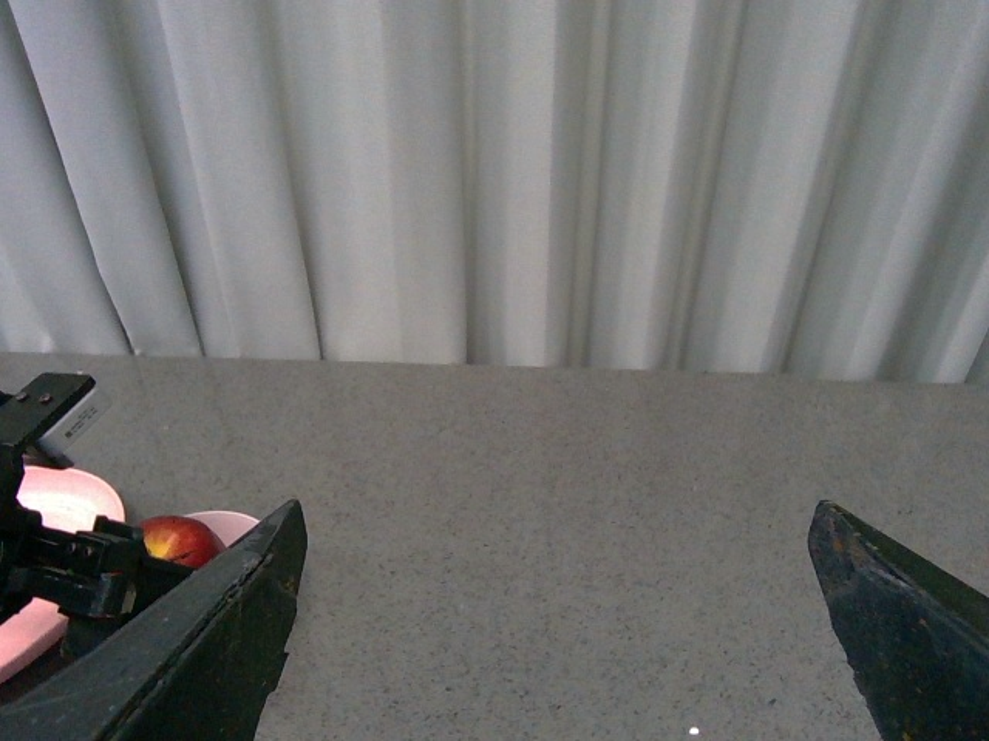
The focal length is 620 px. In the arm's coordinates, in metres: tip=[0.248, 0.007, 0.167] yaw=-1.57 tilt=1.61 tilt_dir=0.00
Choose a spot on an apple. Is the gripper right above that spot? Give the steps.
Apple: at (176, 539)
Spot straight below the gripper: below the image
Error right in the image ≈ -0.203 m
Error up in the image ≈ 0.202 m
Image right, in the arm's axes = (cos(yaw), sin(yaw)) = (cos(-1.57), sin(-1.57)) = (0.001, -1.000)
Image up, in the arm's axes = (-sin(yaw), cos(yaw)) = (1.000, 0.001)
Move = error right × image right + error up × image up = -0.203 × (0.001, -1.000) + 0.202 × (1.000, 0.001) = (0.202, 0.203) m
Target = tip + move = (0.248, 0.007) + (0.202, 0.203) = (0.450, 0.210) m
Length of the move = √(0.202² + 0.203²) = 0.286 m
Lined up (within 0.02 m)? 0.286 ≥ 0.02, so no
